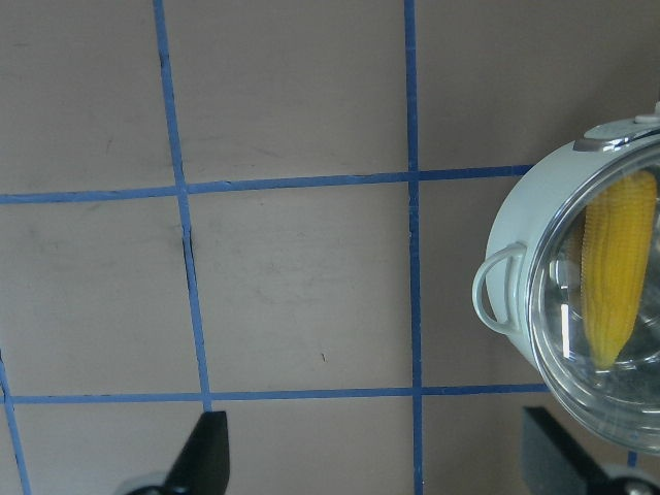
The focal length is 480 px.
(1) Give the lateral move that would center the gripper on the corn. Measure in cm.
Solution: Right by 22.2 cm.
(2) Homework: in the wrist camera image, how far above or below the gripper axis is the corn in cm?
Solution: Up by 6.0 cm.
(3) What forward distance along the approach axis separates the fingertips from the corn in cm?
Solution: Approximately 23.5 cm.
